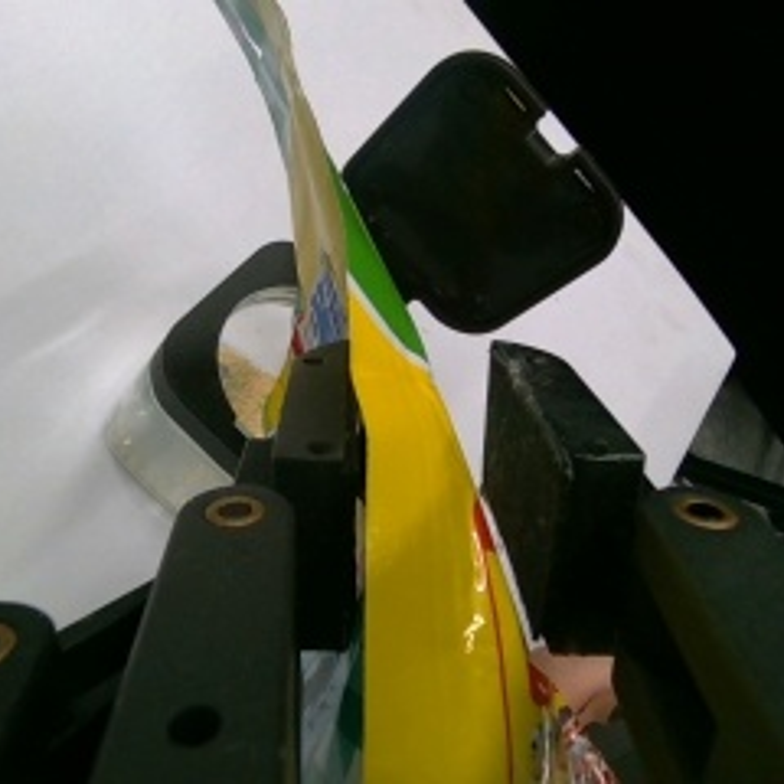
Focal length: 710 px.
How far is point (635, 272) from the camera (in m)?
0.463
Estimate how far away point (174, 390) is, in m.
0.201
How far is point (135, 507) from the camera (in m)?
0.263
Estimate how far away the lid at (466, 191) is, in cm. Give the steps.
Physical span: about 7.2 cm
Endpoints: (398, 109), (550, 293)
Span in pixels = sqrt((550 - 398)^2 + (293 - 109)^2) = 239 px
Distance from the camera = focal length * physical span / span in pixels = 710 * 7.2 / 239 = 21.4 cm
